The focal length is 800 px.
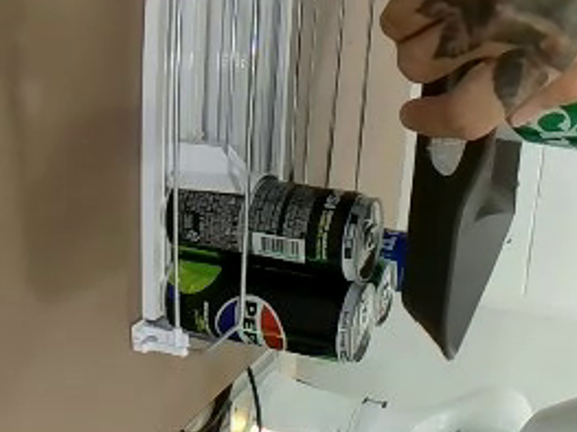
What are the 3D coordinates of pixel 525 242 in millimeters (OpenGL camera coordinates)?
(626, -62, -2043)

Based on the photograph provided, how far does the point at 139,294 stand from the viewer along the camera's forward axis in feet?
1.73

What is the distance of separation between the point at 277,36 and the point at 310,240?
0.25 m

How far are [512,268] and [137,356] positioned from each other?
168.7cm

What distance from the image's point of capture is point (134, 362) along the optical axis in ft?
1.74

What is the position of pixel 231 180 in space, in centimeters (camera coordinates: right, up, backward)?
(-3.7, 2.3, -50.6)

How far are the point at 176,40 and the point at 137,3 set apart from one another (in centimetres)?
4.5

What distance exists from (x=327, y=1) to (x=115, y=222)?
0.38 m

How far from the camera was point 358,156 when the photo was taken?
0.94 metres

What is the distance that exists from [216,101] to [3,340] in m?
0.25

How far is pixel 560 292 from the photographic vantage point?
79.81 inches

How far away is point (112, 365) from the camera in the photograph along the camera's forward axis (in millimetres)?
505

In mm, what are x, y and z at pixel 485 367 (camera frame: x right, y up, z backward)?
(547, -416, -2127)

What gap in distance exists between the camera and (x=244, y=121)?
626mm

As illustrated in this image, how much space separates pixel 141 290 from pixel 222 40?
7.43 inches

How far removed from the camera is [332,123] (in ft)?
2.75

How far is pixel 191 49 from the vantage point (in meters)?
0.53

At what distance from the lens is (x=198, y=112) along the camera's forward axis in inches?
21.76
